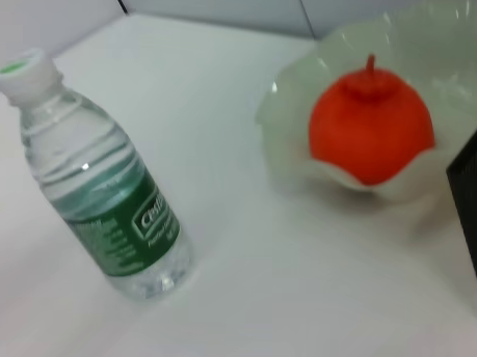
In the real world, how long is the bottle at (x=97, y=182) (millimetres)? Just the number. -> 179
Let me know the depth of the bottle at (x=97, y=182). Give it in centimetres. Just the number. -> 37.3
